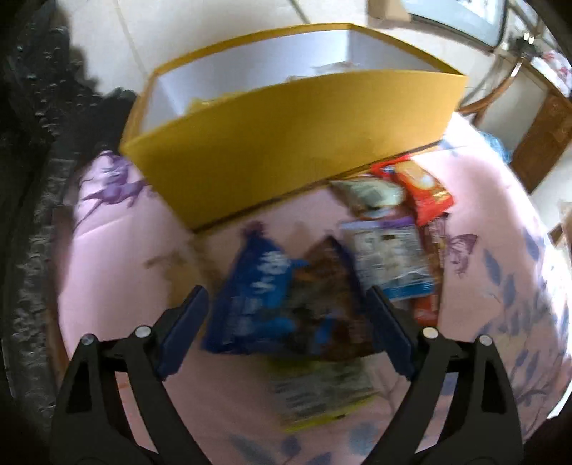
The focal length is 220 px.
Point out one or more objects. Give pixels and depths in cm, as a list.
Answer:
- blue packet [254, 297]: 13.3 cm

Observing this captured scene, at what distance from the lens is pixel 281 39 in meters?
0.238

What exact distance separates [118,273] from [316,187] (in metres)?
0.239

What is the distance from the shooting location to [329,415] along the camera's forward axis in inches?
4.48

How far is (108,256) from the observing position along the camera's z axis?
203 mm

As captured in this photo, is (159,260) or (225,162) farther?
(159,260)

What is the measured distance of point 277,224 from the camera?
7.99 inches

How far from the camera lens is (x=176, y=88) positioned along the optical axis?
24.6 centimetres

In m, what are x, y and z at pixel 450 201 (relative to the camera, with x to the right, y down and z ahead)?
(0.165, -0.026, 0.174)

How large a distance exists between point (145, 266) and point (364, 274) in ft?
0.682

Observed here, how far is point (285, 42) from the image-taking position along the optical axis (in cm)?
24.4

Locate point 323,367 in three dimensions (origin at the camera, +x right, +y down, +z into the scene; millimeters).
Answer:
(26, 95, 127)

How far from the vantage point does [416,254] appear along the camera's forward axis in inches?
6.18

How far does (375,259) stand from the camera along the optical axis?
6.23 inches

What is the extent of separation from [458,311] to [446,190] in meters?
0.118

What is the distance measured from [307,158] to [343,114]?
1.77 inches

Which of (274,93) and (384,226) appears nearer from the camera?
(274,93)

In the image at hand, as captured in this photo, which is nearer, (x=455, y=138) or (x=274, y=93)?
(x=274, y=93)
